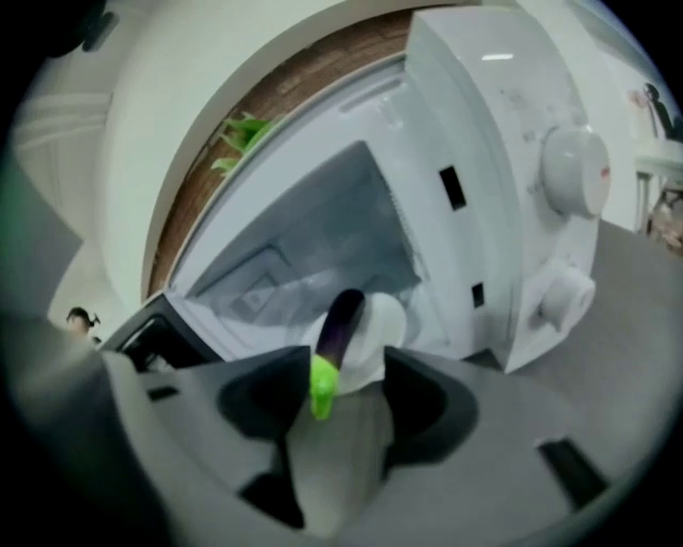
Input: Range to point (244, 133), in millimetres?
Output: Approximately 123 millimetres.
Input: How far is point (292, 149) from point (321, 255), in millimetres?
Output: Approximately 315 millimetres.
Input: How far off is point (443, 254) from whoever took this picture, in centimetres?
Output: Approximately 8.6 centimetres.
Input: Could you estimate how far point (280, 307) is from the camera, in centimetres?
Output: Approximately 33.8 centimetres.
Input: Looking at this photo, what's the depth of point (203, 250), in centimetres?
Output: Approximately 11.0 centimetres.
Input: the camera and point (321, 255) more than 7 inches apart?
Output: Yes.
